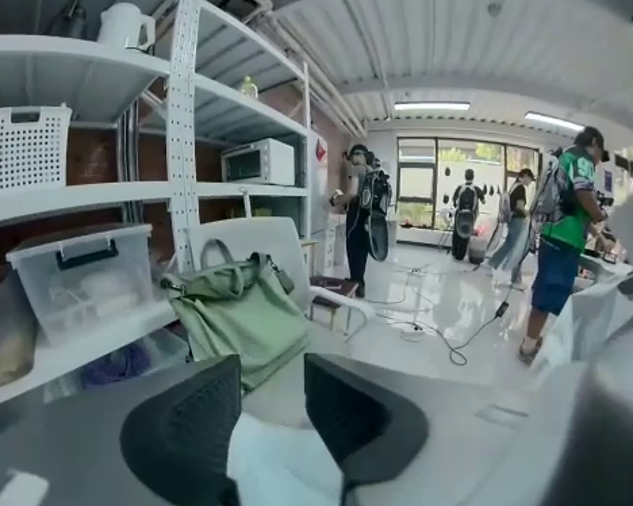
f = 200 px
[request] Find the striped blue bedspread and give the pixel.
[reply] not found
